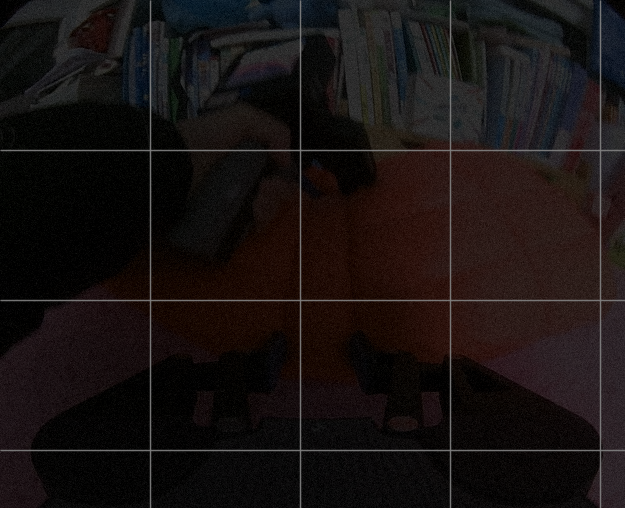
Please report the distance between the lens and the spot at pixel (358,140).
Around 19.7 centimeters
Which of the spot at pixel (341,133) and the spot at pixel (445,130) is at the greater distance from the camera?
The spot at pixel (445,130)
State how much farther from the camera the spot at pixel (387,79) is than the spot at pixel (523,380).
Around 23.2 centimeters
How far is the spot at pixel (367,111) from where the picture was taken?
Around 42.5 centimeters
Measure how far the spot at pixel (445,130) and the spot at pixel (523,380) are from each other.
Around 35.5 centimeters
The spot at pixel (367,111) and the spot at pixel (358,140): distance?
Around 28.8 centimeters
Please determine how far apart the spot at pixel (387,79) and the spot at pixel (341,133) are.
Around 30.5 centimeters
